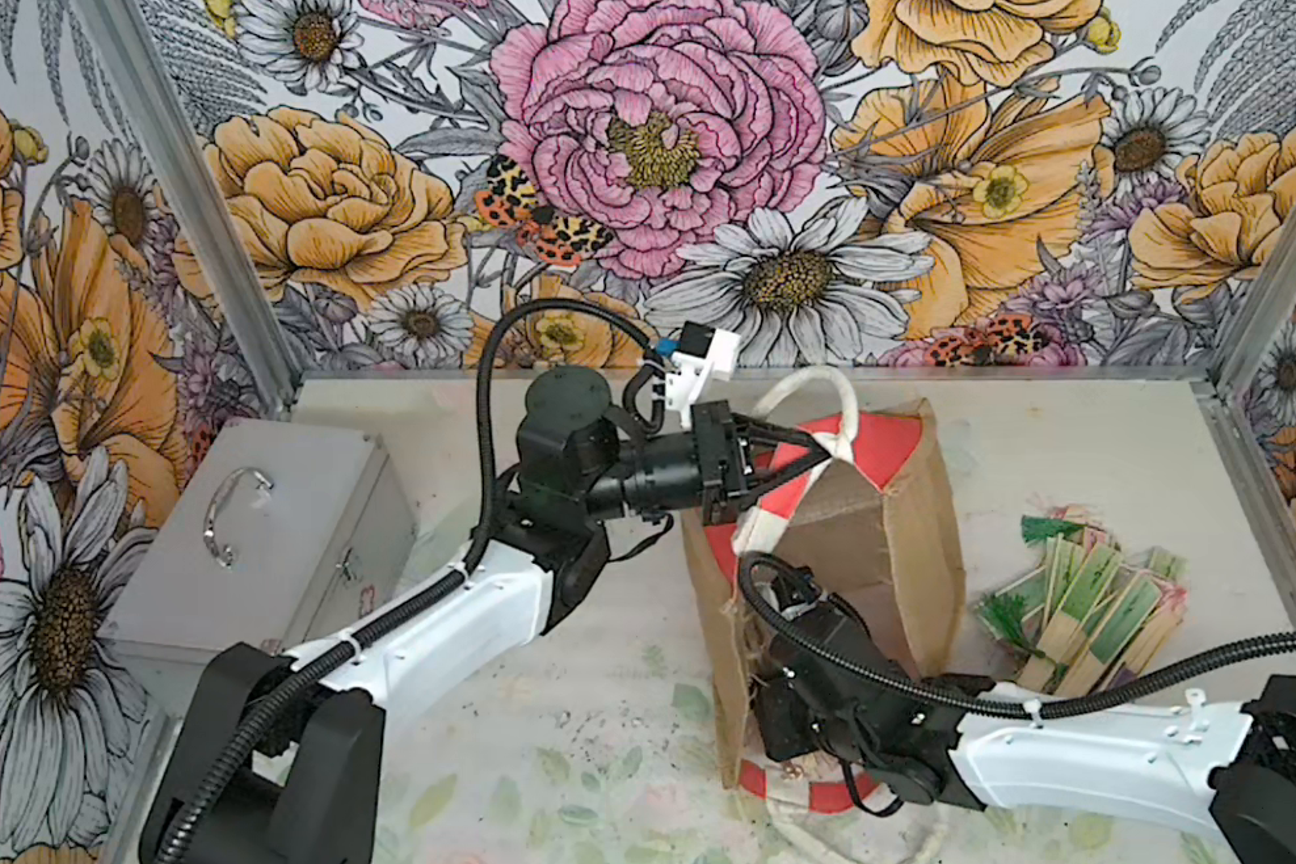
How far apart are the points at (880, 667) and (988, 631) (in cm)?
31.4
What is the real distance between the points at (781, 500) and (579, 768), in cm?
35.6
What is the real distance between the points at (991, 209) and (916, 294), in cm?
13.8
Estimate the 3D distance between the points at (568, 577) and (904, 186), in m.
0.628
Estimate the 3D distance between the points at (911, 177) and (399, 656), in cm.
77.5
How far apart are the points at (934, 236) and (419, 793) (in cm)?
79.0
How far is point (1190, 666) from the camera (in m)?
0.515
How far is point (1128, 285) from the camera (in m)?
1.182
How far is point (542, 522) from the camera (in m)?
0.685
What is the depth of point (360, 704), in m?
0.478
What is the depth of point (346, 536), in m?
0.915
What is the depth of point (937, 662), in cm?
79.5
